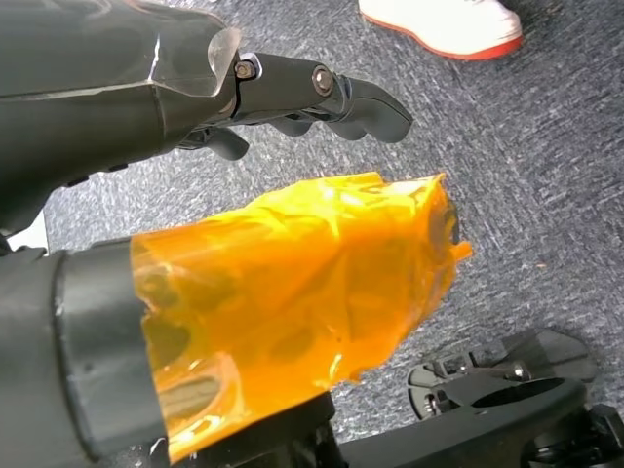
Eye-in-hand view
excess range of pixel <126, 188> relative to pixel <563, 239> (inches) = 21.9
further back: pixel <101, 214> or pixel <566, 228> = pixel <101, 214>
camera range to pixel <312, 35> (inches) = 31.0
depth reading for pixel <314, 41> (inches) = 30.7
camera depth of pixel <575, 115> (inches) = 21.0
